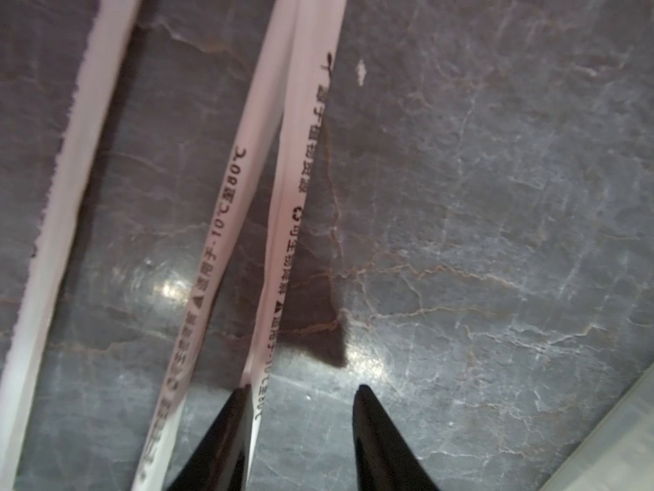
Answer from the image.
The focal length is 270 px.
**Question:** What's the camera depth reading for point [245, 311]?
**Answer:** roughly 9.1 cm

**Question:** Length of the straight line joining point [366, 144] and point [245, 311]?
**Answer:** roughly 6.4 cm

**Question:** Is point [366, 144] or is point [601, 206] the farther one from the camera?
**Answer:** point [601, 206]

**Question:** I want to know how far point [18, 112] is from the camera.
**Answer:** roughly 6.4 cm

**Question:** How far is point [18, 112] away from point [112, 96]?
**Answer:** roughly 2.4 cm

